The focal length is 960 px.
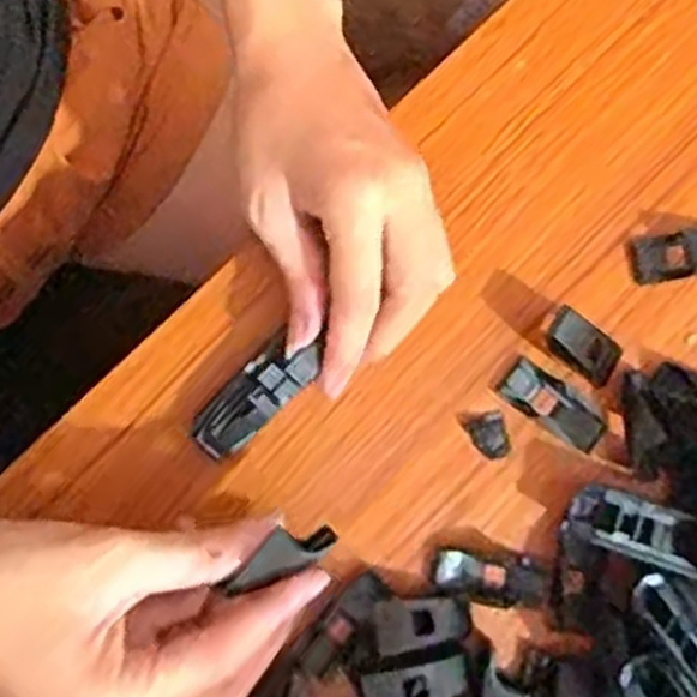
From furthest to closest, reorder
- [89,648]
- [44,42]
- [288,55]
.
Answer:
[44,42] → [288,55] → [89,648]

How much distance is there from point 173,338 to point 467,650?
0.157 metres

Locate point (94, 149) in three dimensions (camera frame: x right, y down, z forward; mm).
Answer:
(-135, -105, 491)

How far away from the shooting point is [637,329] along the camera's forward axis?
1.269ft

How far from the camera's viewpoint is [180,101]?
532mm

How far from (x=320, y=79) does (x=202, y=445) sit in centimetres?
13.9

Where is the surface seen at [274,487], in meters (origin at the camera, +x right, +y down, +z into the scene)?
(-0.029, 0.051, 0.369)

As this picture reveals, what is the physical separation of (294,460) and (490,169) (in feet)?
0.458

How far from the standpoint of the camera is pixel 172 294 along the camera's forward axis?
0.632m

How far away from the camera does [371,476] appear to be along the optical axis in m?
0.377

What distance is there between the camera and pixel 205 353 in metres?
0.368

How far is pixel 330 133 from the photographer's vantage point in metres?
0.321

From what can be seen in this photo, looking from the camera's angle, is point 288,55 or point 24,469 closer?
point 288,55

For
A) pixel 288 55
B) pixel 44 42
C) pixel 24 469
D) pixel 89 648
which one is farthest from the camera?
pixel 44 42

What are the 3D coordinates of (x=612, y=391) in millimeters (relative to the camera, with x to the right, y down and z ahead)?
(101, 15, 385)

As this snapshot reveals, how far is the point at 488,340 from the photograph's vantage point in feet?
1.256

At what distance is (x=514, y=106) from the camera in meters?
0.391

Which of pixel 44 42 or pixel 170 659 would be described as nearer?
pixel 170 659

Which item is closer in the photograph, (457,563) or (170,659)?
(170,659)

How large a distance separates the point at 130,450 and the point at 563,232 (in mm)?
189

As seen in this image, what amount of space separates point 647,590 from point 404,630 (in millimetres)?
85

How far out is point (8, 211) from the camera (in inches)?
18.15
